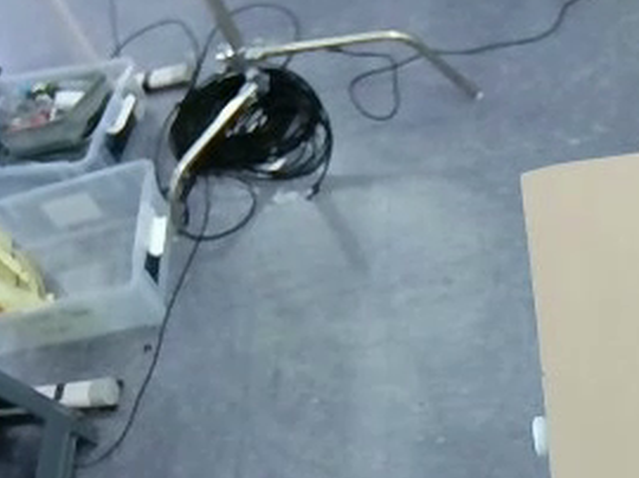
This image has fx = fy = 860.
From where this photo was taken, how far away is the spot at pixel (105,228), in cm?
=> 198.4 cm
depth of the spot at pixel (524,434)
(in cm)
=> 143.4 cm
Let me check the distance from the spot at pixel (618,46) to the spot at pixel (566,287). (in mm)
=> 1469 mm
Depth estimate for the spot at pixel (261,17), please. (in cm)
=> 234.8 cm
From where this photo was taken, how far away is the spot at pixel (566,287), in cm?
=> 60.3 cm
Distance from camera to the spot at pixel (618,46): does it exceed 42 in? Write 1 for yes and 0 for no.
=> 1
